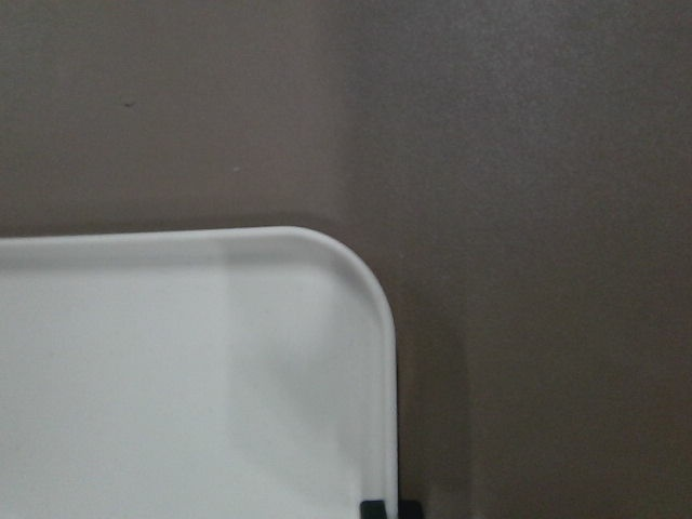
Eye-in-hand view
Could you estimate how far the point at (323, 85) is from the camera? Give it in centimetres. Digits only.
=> 16.7
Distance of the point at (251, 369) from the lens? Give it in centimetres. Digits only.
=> 16.2
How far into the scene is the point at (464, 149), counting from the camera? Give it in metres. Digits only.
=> 0.154
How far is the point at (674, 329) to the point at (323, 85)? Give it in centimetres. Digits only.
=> 12.8
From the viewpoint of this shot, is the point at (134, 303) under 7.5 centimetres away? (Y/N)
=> N
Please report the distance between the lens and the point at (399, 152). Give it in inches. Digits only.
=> 6.3
